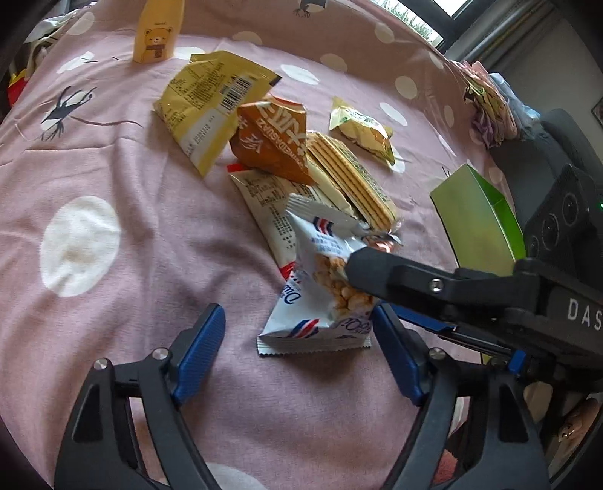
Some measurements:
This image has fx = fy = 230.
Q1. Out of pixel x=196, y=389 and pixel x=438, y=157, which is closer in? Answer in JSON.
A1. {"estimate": "pixel x=196, y=389"}

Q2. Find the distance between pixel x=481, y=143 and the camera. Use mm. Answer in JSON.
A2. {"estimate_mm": 576}

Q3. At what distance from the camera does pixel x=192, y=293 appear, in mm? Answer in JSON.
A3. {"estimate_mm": 110}

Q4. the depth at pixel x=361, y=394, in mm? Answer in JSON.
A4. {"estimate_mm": 120}

